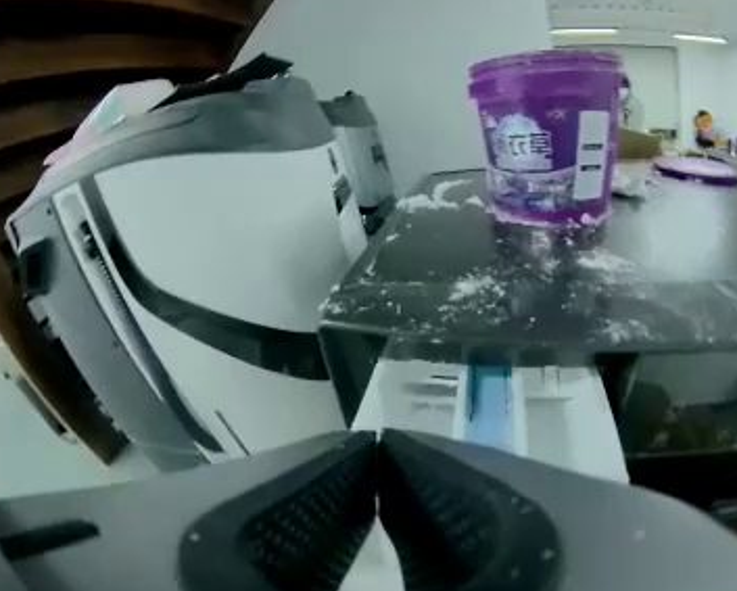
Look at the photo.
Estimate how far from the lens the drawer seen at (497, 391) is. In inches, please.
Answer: 8.2 in
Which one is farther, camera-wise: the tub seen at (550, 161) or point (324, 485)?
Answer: The tub seen at (550, 161)
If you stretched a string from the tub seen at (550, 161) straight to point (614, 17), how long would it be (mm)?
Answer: 5599 mm
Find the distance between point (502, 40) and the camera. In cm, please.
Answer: 104.6 cm
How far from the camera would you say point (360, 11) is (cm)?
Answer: 109.0 cm
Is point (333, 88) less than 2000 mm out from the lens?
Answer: Yep
